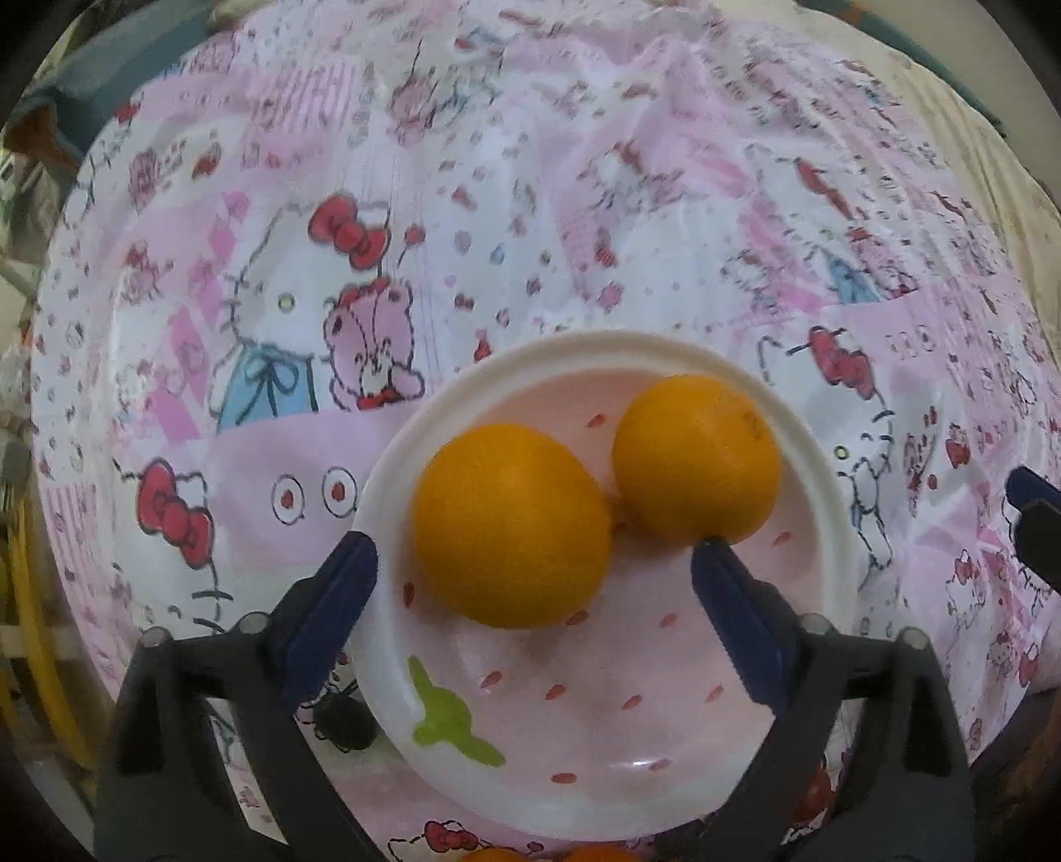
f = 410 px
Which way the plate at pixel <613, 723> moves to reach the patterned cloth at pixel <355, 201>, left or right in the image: left.
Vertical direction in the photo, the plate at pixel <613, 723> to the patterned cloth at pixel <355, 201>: up.
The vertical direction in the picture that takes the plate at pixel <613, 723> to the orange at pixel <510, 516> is up.
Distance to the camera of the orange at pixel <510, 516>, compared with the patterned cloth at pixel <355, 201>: closer.
